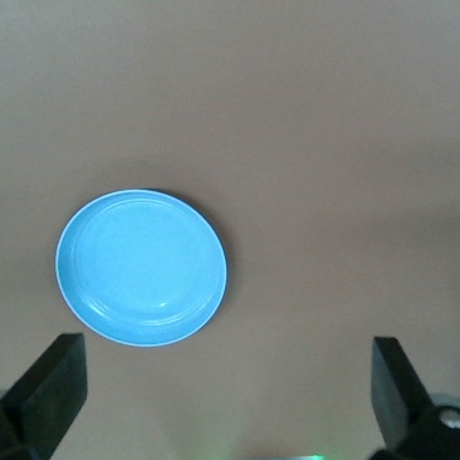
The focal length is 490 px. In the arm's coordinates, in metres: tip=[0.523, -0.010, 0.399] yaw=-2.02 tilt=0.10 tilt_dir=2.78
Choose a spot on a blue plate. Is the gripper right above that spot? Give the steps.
Blue plate: at (141, 260)
Spot straight below the gripper: (249, 150)
Gap right in the image ≈ -0.132 m
Gap up in the image ≈ -0.131 m
Image right, in the arm's axes = (cos(yaw), sin(yaw)) = (cos(-2.02), sin(-2.02)) = (-0.434, -0.901)
Image up, in the arm's axes = (-sin(yaw), cos(yaw)) = (0.901, -0.434)
Move = gap right × image right + gap up × image up = -0.132 × (-0.434, -0.901) + (-0.131) × (0.901, -0.434) = (-0.061, 0.176) m
Goal = tip + move = (0.523, -0.010) + (-0.061, 0.176) = (0.462, 0.166) m
Length of the move = √((-0.061)² + 0.176²) = 0.186 m
Lined up (within 0.02 m)? 0.186 ≥ 0.02, so no
